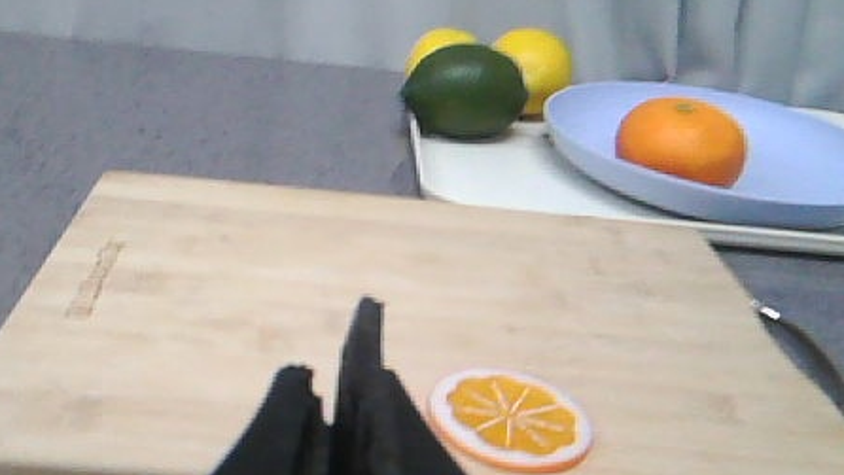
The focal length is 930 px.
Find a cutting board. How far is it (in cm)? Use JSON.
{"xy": [123, 377], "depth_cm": 34.0}
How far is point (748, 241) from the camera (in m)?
0.528
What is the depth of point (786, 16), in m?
0.796
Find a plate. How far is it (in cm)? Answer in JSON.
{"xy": [812, 175], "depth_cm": 63.7}
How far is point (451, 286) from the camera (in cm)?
42.6
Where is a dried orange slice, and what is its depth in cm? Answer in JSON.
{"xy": [506, 417], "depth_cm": 33.4}
